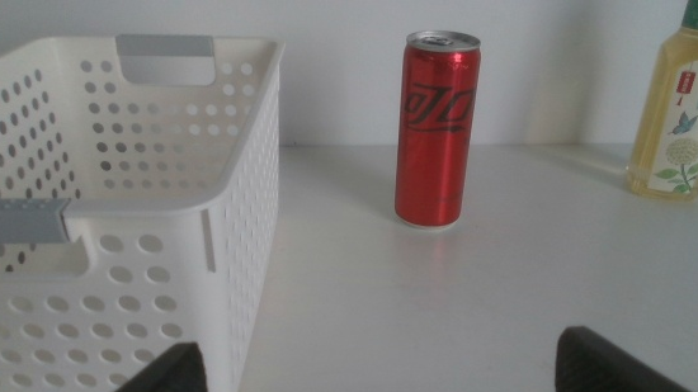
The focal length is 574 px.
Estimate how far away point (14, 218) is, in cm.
21.3
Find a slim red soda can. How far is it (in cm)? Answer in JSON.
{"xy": [438, 131], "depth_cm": 41.6}
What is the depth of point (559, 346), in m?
0.116
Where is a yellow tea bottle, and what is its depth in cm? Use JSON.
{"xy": [692, 107], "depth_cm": 48.0}
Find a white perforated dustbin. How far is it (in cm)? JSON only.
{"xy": [103, 229], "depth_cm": 21.8}
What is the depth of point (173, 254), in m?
0.230
